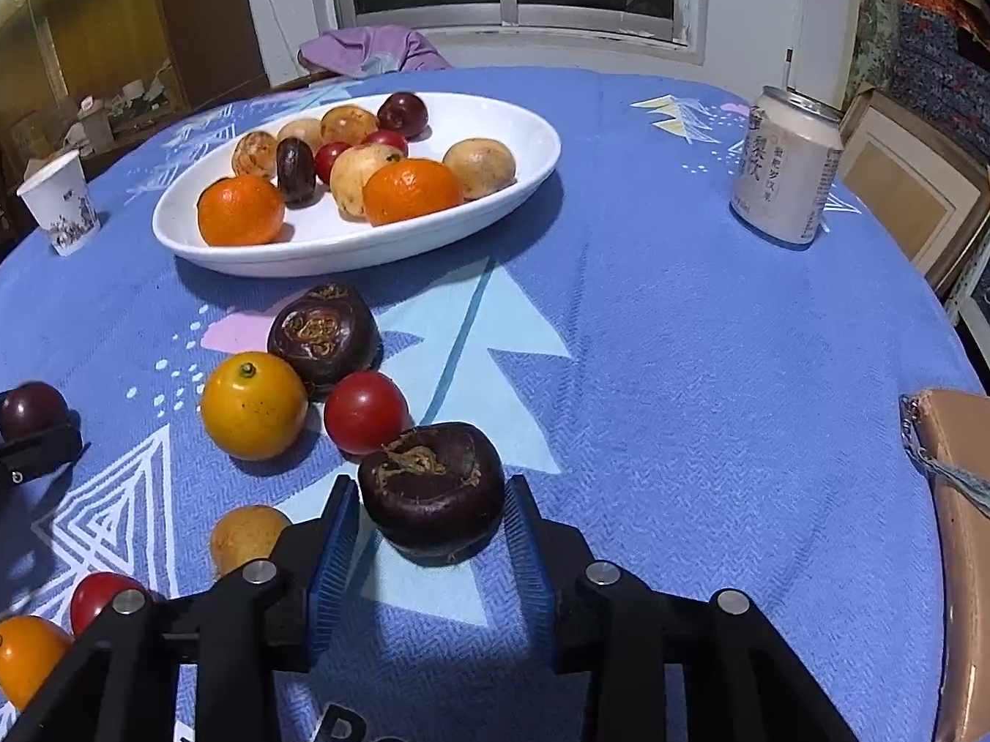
Prompt: If the photo is cropped starting at the upper edge, would the red tomato at 365,415 be removed before the drink can at 776,156?
Response: no

Prompt: If you edit the photo so the red tomato at 365,415 and the drink can at 776,156 trade places, would the drink can at 776,156 then be on the left or right of the red tomato at 365,415?
Response: left

Prompt: To push the drink can at 776,156 toward the dark wrinkled round fruit at 434,487, which side of the drink can at 776,156 does my hand go on, left or right, from the camera's view?
Response: right

Prompt: Does `assert z(the drink can at 776,156) <= z(the dark wrinkled round fruit at 434,487)` pass, with z the distance along the camera's optical axis?
Response: no

